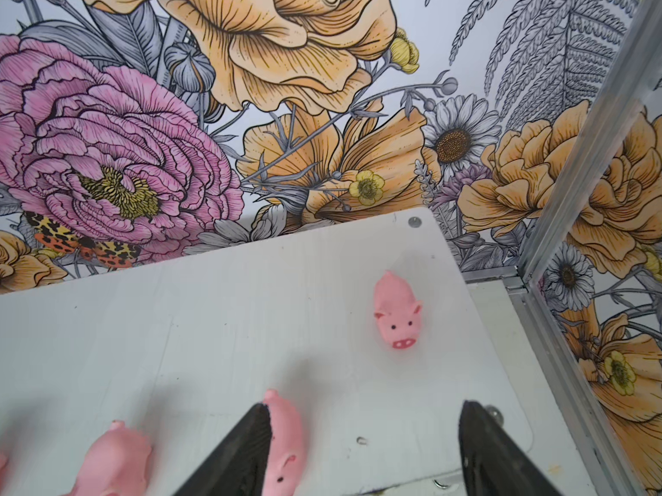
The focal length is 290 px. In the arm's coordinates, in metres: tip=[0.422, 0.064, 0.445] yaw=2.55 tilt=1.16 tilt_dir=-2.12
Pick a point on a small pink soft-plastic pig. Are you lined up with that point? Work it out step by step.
Small pink soft-plastic pig: at (397, 314)
Going straight down, the gripper lands at: (377, 457)
Error right in the image: about 0.017 m
Error up in the image: about 0.070 m
Image right, in the arm's axes = (cos(yaw), sin(yaw)) = (cos(2.55), sin(2.55)) = (-0.830, 0.558)
Image up, in the arm's axes = (-sin(yaw), cos(yaw)) = (-0.558, -0.830)
Move = error right * image right + error up * image up = 0.017 * (-0.830, 0.558) + 0.070 * (-0.558, -0.830) = (-0.053, -0.049) m
Goal = tip + move = (0.422, 0.064) + (-0.053, -0.049) = (0.369, 0.015) m
Length of the move = sqrt((-0.053)^2 + (-0.049)^2) = 0.072 m
Lined up (within 0.02 m)? 0.072 >= 0.02, so no
